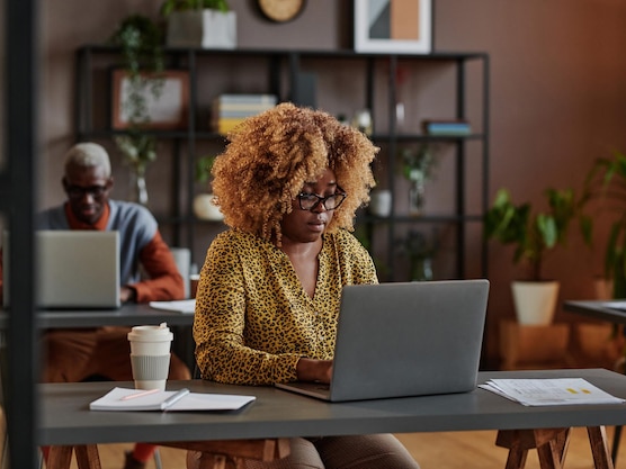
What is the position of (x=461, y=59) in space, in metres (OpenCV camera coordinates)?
(0.85, -1.01, 6.52)

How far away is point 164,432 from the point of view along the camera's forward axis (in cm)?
196

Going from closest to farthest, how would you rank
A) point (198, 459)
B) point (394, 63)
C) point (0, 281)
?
point (198, 459), point (0, 281), point (394, 63)

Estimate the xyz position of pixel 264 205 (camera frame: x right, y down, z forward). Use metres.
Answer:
(-0.12, -0.07, 2.67)

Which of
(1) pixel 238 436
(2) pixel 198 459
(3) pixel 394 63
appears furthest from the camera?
(3) pixel 394 63

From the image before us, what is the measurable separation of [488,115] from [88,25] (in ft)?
7.52

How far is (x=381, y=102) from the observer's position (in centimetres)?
655

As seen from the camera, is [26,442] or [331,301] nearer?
[26,442]

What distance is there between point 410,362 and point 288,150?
0.68 m

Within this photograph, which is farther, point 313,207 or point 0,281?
point 0,281

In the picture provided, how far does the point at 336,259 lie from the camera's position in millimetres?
2758

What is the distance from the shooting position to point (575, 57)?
6.66m

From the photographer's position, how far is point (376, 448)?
8.19 ft

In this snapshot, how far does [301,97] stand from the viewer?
6149mm

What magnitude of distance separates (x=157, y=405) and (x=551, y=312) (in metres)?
4.52

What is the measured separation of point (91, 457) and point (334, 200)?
833mm

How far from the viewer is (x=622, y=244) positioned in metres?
6.78

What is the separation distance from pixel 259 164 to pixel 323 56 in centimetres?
383

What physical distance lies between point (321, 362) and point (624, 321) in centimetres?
167

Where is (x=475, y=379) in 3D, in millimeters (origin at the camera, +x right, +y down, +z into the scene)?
(329, 294, 2291)

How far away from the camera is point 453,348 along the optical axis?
7.35ft

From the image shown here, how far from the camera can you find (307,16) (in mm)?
6430

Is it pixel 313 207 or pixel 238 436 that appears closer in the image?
pixel 238 436
